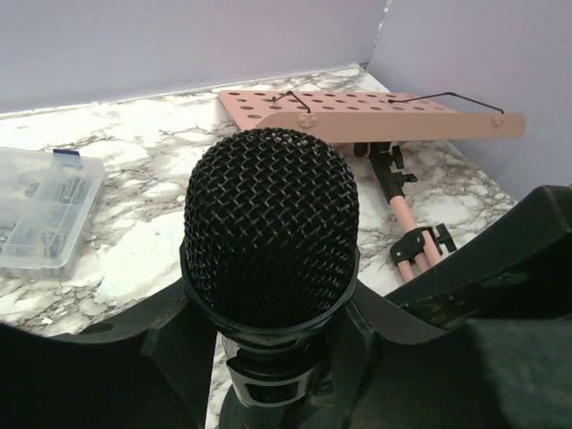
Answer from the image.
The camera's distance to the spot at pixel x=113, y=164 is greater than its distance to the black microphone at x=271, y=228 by 35.8 cm.
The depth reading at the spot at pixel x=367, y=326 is 7.6 cm.
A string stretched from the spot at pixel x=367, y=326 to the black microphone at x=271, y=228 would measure 3.1 cm.
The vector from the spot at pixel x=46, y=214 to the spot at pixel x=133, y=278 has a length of 10.1 cm.
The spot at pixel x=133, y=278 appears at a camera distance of 35.2 cm.
